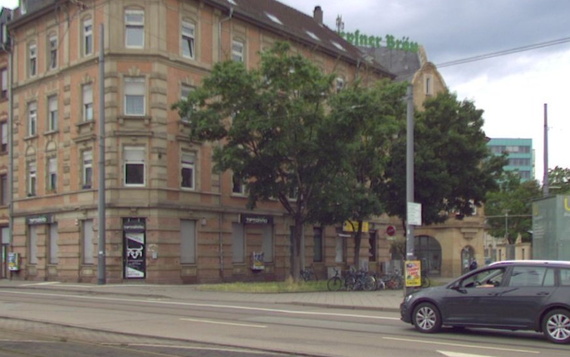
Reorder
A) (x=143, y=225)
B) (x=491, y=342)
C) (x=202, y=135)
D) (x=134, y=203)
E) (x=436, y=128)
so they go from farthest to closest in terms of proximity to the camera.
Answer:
(x=436, y=128) → (x=143, y=225) → (x=134, y=203) → (x=202, y=135) → (x=491, y=342)

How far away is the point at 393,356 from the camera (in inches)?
379

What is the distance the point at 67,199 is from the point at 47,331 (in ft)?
77.7

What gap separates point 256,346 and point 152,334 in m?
2.92

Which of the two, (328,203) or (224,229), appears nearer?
(328,203)

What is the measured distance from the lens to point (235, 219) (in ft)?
125

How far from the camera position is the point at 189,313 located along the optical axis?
729 inches

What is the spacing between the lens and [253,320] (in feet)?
52.7

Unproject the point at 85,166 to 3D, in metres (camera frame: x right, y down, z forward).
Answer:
(-10.93, -0.63, 35.57)

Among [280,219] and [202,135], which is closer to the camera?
[202,135]

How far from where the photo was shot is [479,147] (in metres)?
38.1

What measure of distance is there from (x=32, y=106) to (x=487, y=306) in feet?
112

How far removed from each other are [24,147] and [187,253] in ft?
41.9

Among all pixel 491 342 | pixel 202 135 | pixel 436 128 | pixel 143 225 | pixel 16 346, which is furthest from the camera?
pixel 436 128

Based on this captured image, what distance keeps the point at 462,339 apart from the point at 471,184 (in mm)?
31294

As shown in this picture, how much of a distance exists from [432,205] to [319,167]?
454 inches

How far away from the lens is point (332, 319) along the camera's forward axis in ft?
54.4

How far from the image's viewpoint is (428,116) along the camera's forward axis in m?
39.5

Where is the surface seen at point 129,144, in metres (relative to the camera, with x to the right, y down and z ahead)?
(-8.03, -1.68, 33.69)

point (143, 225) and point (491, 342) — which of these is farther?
point (143, 225)

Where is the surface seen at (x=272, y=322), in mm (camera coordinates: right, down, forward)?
(-312, 3429, 15671)

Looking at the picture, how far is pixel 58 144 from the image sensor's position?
37.1 metres

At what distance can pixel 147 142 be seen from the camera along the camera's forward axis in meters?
33.8
